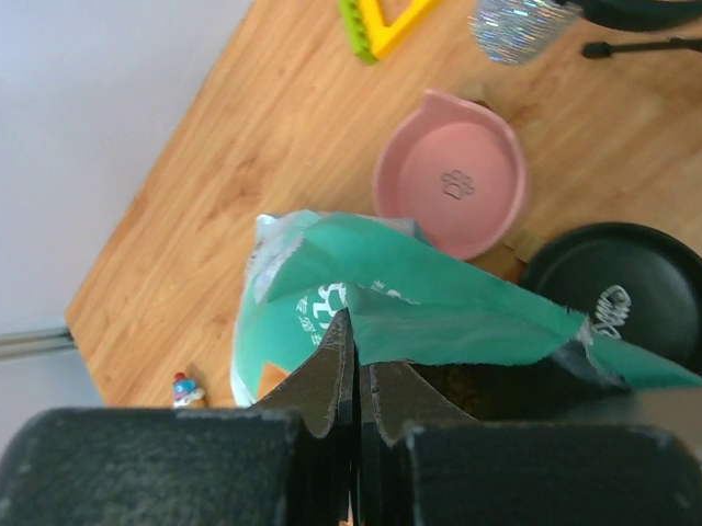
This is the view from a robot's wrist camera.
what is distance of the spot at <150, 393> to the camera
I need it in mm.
663 millimeters
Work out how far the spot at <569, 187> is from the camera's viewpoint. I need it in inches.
14.6 inches
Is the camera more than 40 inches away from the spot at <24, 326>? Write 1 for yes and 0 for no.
0
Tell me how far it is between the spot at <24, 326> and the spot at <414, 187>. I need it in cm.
68.4 centimeters
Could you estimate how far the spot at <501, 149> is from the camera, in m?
0.372 meters
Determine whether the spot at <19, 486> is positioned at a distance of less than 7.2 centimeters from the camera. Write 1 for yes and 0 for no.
1
